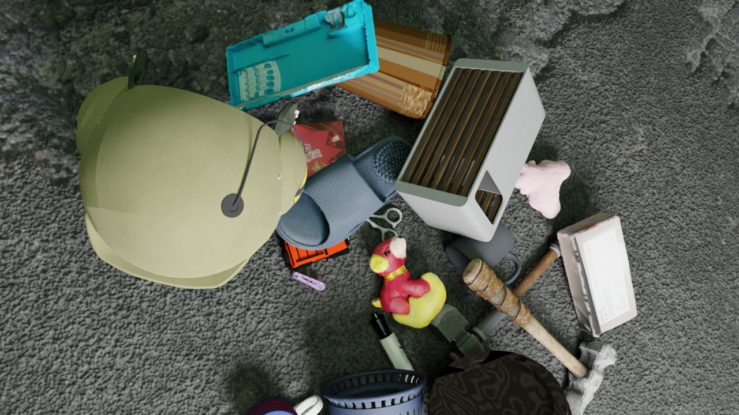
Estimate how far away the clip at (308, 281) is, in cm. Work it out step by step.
Edges: (291, 272), (325, 289)
Physical span parallel to the image plane ≈ 5.3 cm
Apparent span = √((325 − 291)² + (289 − 272)²) = 38 px
Focal length ≈ 530 px
Distance = focal length × physical span / apparent span = 530 × 5.3 / 38 = 73.9 cm
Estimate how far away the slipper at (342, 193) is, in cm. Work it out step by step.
Edges: (290, 244), (404, 139)
Physical span parallel to the image plane ≈ 21.5 cm
Apparent span = √((404 − 290)² + (244 − 139)²) = 155 px
Distance = focal length × physical span / apparent span = 530 × 21.5 / 155 = 73.5 cm
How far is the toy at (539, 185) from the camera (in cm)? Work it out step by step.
Edges: (562, 161), (546, 218)
Physical span parallel to the image plane ≈ 9.6 cm
Apparent span = √((562 − 546)² + (218 − 161)²) = 59 px
Distance = focal length × physical span / apparent span = 530 × 9.6 / 59 = 86.2 cm
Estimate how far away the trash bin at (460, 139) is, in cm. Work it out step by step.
Edges: (509, 61), (436, 228)
Physical span parallel to the image plane ≈ 26.7 cm
Apparent span = √((509 − 436)² + (228 − 61)²) = 182 px
Distance = focal length × physical span / apparent span = 530 × 26.7 / 182 = 77.8 cm
